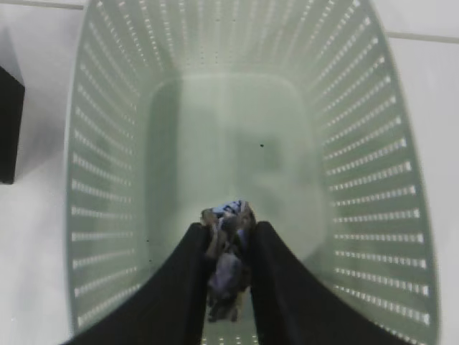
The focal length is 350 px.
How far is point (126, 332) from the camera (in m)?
0.063
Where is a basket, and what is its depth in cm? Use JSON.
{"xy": [107, 180], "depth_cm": 19.2}
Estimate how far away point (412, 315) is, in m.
0.159
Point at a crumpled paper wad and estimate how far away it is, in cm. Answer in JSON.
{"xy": [228, 266], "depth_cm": 9.7}
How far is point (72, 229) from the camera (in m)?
0.146
